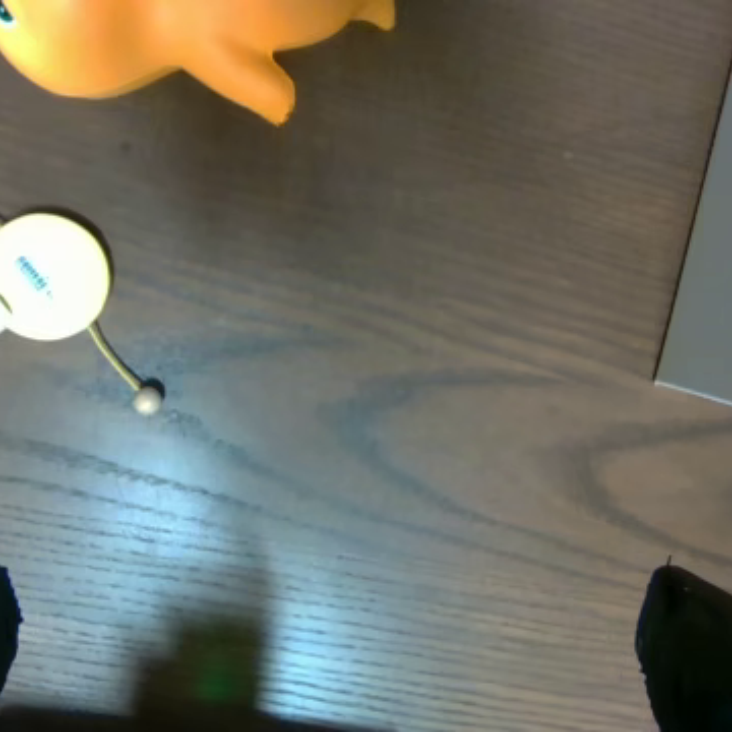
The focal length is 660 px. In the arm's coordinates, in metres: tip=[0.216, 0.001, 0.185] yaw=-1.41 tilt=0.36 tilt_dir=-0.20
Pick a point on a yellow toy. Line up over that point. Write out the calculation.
Yellow toy: pixel (94, 47)
Spot straight below the gripper: (256, 388)
Error right in the picture ≈ -0.053 m
Error up in the picture ≈ 0.120 m
Picture right, in the arm's axes = (cos(yaw), sin(yaw)) = (cos(-1.41), sin(-1.41)) = (0.160, -0.987)
Picture up, in the arm's axes = (-sin(yaw), cos(yaw)) = (0.987, 0.160)
Move = error right · picture right + error up · picture up = -0.053 · (0.160, -0.987) + 0.120 · (0.987, 0.160) = (0.110, 0.072) m
Target = tip + move = (0.216, 0.001) + (0.110, 0.072) = (0.326, 0.073) m
Length of the move = √(0.110² + 0.072²) = 0.131 m
Lined up before moving (within 0.02 m)? 0.131 ≥ 0.02, so no
